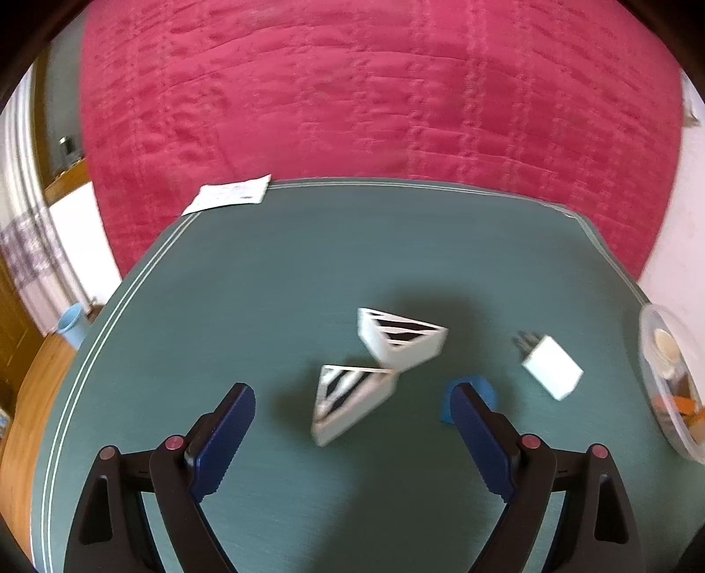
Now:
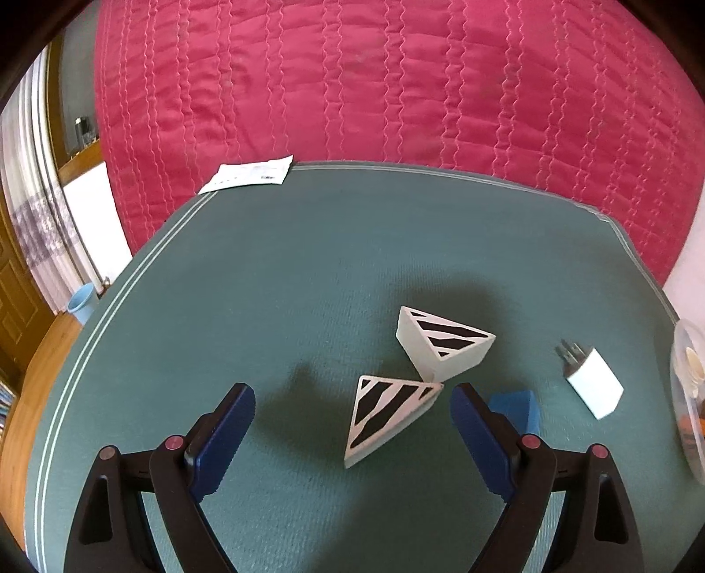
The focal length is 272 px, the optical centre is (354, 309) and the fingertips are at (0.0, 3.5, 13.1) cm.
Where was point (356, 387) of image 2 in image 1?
[319, 374]
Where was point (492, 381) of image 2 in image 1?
[450, 369]
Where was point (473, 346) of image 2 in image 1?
[424, 338]
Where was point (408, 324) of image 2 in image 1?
[365, 323]
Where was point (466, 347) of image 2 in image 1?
[417, 339]
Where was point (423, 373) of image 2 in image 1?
[381, 363]
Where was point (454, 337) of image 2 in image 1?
[407, 331]
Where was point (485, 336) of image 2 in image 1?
[435, 329]
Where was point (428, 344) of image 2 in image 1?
[383, 338]
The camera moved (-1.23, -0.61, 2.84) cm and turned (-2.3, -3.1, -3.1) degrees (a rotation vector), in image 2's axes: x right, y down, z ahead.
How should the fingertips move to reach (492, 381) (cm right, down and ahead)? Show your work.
Match in image 1: (450, 369)
Lens distortion: too large to triangulate
Depth: about 15.4 cm
Right of the camera: about 8.8 cm
Down from the camera: about 4.6 cm
From the fingertips = (right, down, depth) - fingertips = (8.8, 4.6, 15.4) - (0.0, 3.5, 13.1) = (8.8, 1.1, 2.3) cm
Would closing now pinch that exact spot? no
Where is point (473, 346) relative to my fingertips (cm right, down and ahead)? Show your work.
Match in image 1: (424, 338)
Lens distortion: too large to triangulate
Depth: about 13.6 cm
Right of the camera: about 6.4 cm
Down from the camera: about 2.0 cm
From the fingertips = (right, down, depth) - fingertips = (6.4, 2.0, 13.6) - (0.0, 3.5, 13.1) = (6.4, -1.5, 0.5) cm
Would closing now pinch that exact spot? no
